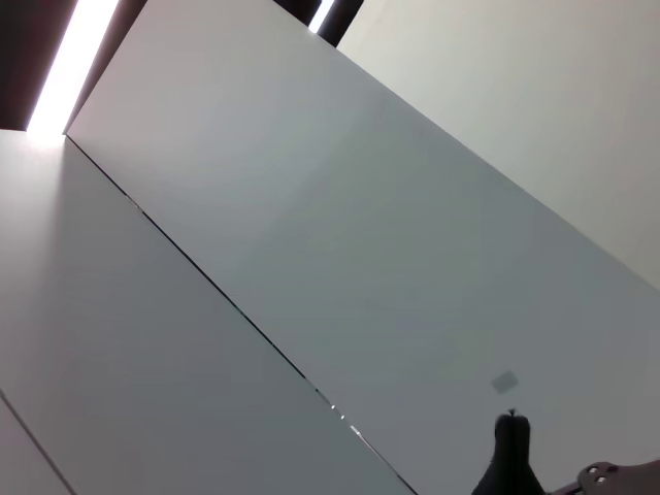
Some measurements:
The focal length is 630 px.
camera depth of the spot at (520, 66) = 128.3 centimetres
camera-to-spot at (588, 107) distance = 122.8 centimetres
far object the spot at (417, 251) vs the spot at (575, 38) = the spot at (575, 38)
distance camera to the spot at (384, 262) = 81.8 centimetres
spatial distance the spot at (344, 237) to the spot at (520, 66) = 67.6 centimetres
distance between the spot at (384, 262) and the spot at (575, 38) = 73.4 centimetres
the spot at (344, 237) camera range = 84.4 centimetres
